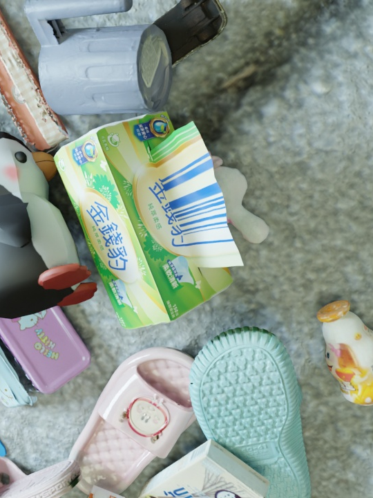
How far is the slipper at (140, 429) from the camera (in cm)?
72.6
